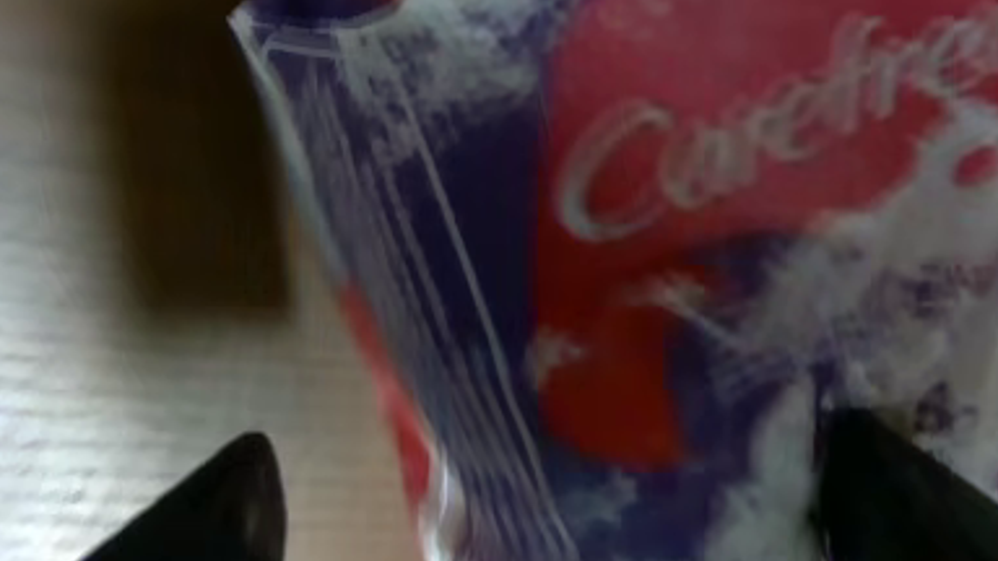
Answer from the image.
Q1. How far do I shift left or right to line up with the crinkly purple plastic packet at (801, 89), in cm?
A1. Right 2.2 cm.

